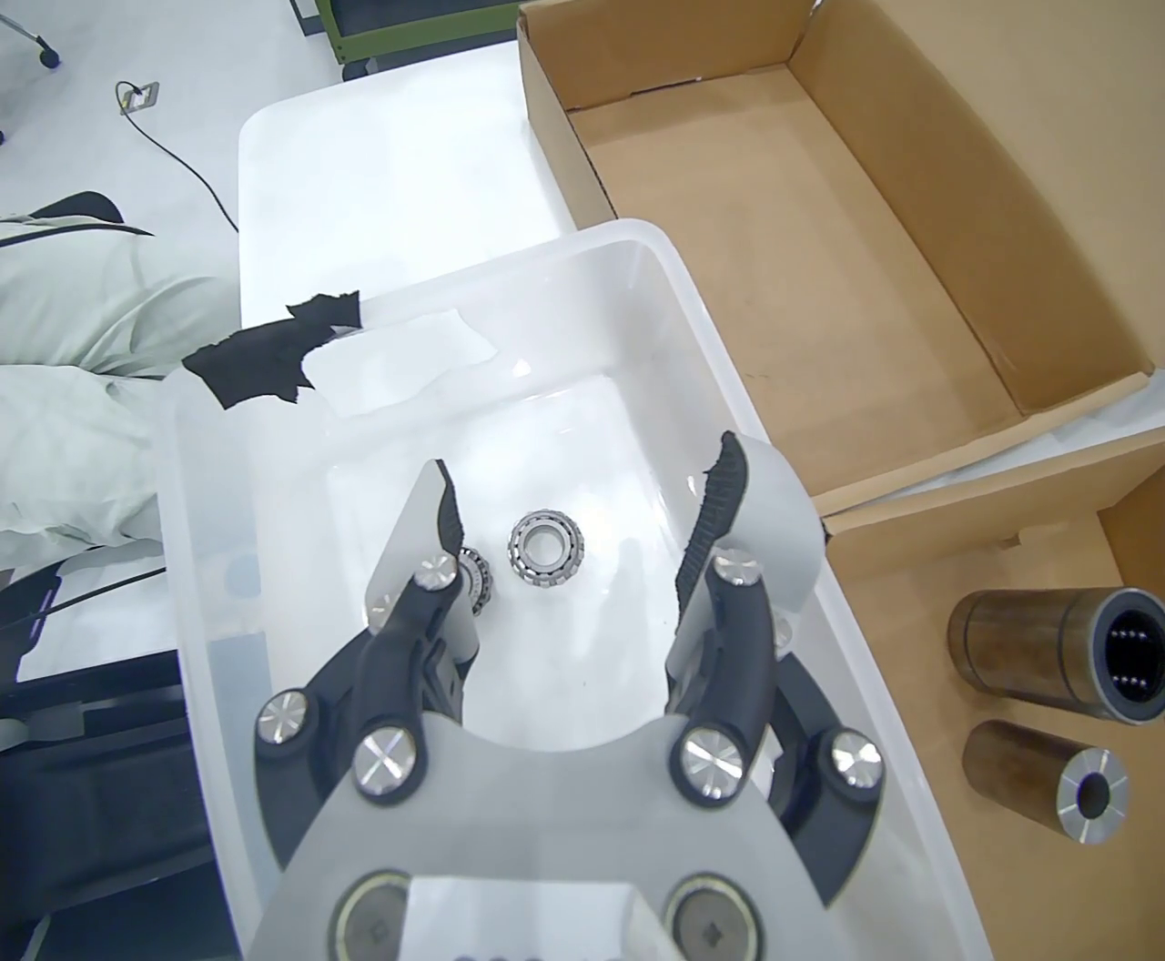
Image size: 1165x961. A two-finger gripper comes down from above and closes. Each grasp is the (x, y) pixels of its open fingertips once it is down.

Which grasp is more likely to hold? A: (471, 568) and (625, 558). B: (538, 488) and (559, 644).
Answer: A

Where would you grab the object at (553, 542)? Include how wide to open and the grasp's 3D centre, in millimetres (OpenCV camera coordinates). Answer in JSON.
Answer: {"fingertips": [[518, 603], [574, 497]], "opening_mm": 59, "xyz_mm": [-12, 43, 218]}

